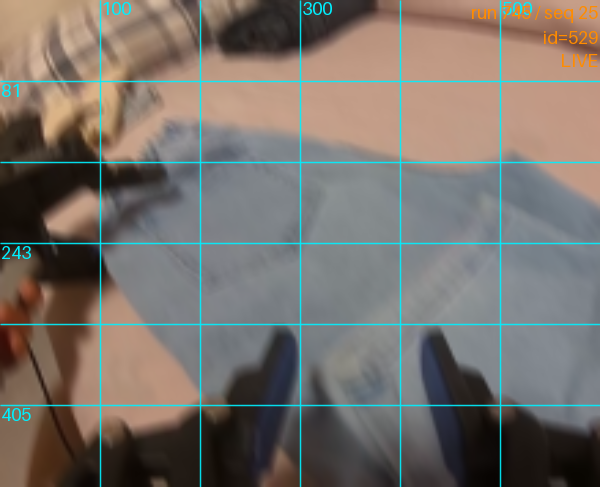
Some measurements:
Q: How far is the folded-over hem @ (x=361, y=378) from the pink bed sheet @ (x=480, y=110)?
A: 27.0 cm
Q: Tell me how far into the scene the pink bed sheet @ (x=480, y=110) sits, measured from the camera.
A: 29.1 cm
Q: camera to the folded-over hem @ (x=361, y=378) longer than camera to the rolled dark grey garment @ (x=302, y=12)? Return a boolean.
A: false
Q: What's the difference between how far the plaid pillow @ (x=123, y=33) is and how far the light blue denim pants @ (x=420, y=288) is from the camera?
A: 37.6 cm
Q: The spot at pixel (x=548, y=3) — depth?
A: 33.1 cm
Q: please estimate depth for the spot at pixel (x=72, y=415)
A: 19.0 cm
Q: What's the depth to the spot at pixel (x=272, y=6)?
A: 46.8 cm
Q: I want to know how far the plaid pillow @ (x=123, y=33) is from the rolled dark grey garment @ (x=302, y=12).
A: 35.3 cm
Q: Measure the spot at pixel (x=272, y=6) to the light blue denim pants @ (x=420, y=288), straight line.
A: 49.5 cm
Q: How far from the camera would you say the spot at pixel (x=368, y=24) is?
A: 52.6 cm
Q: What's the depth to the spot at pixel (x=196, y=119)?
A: 42.0 cm
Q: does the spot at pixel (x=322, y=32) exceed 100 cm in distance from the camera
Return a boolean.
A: false
